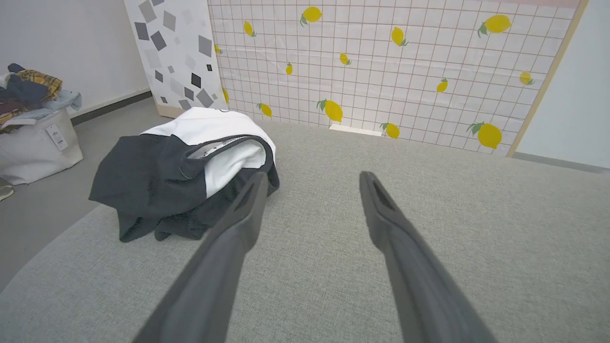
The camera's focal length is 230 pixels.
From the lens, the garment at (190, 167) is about 9.2 in away.
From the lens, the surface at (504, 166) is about 14.5 in away.
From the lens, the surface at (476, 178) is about 13.3 in away.
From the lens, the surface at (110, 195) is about 9.3 in away.
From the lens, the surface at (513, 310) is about 7.3 in away.
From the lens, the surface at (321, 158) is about 15.2 in away.
